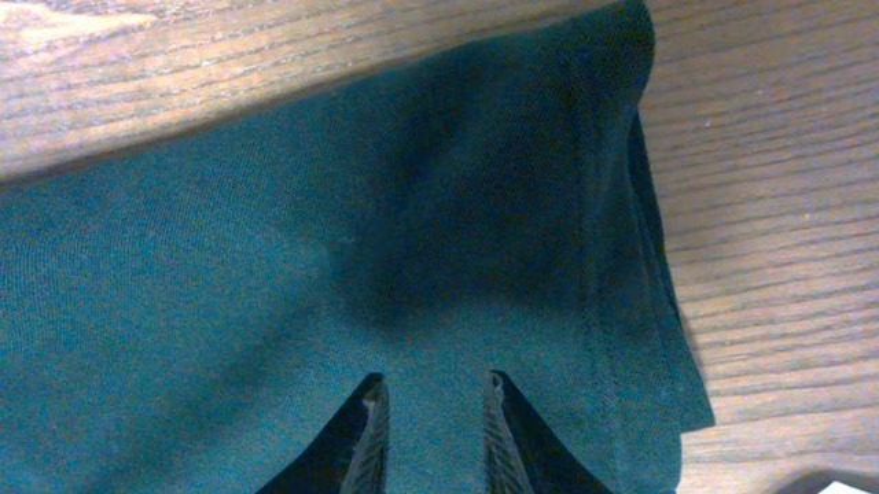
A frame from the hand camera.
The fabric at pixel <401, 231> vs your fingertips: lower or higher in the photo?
higher
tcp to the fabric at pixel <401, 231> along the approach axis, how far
5.1 cm
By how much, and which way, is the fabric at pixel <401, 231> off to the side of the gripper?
left by 1.0 cm
